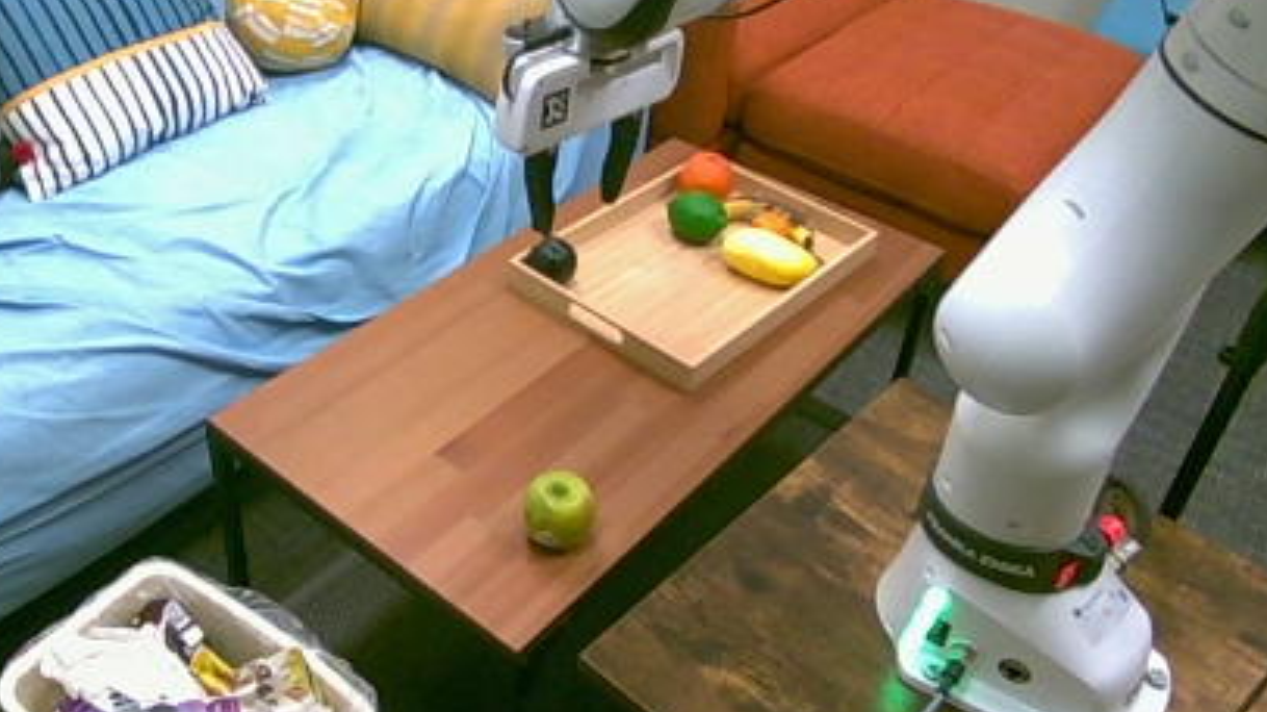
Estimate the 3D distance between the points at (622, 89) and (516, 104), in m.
0.12
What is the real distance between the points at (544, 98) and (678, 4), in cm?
17.2
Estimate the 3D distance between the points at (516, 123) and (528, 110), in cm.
1.5
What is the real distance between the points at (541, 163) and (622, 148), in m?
0.10
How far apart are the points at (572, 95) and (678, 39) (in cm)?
12.4
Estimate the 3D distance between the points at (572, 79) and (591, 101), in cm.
3.8
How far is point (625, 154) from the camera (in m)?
1.14
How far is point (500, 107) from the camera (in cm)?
101.9
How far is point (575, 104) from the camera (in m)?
1.04
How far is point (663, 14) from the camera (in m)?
0.86
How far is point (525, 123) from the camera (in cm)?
100.8
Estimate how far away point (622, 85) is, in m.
1.07
